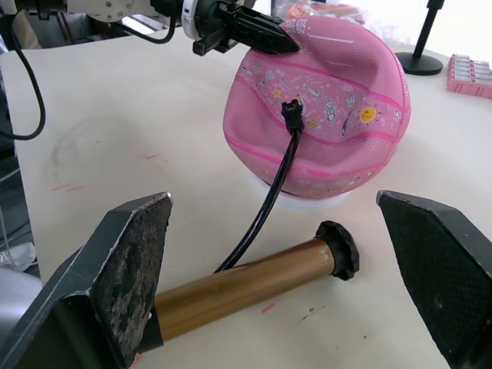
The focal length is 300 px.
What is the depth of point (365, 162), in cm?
22.4
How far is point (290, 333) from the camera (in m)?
0.206
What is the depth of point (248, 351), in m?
0.199
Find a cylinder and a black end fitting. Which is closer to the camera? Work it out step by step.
Cylinder: pixel (192, 305), depth ≈ 18.7 cm
Black end fitting: pixel (330, 232), depth ≈ 22.9 cm
Compare the depths: 18.7 < 22.9
Closer to the camera: cylinder
